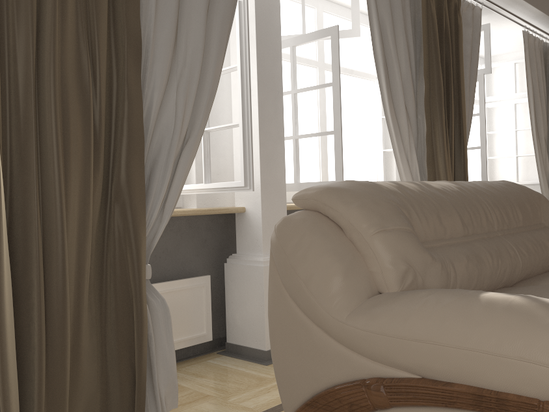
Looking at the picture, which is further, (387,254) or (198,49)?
(198,49)

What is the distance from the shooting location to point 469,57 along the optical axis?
13.2ft

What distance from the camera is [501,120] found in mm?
6201

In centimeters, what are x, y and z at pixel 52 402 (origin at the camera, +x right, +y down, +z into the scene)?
(-66, 58, 172)

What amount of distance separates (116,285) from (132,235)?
0.58ft

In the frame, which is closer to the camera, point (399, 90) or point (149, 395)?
point (149, 395)

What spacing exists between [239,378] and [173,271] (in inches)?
26.8

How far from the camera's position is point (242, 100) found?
8.79 feet

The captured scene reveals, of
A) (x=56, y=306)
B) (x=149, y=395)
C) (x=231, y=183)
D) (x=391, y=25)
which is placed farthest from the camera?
(x=391, y=25)

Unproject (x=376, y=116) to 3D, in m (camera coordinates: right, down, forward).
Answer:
(0.83, -0.73, 4.72)

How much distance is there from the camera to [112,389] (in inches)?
78.2

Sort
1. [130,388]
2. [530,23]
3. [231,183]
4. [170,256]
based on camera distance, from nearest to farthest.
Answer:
[130,388]
[231,183]
[170,256]
[530,23]

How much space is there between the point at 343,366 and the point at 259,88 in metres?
1.73

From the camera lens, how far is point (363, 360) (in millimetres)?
1690

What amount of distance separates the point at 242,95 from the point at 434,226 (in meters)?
1.11

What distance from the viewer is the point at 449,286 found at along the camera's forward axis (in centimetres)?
192

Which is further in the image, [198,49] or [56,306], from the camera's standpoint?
[198,49]

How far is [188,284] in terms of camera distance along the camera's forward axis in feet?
9.82

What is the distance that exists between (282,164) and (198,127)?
3.17 feet

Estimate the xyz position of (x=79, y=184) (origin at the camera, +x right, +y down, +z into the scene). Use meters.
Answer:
(-0.62, -0.07, 1.83)

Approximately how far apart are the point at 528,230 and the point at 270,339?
145 cm

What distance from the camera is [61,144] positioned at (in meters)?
1.77

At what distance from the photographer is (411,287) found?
5.97 ft
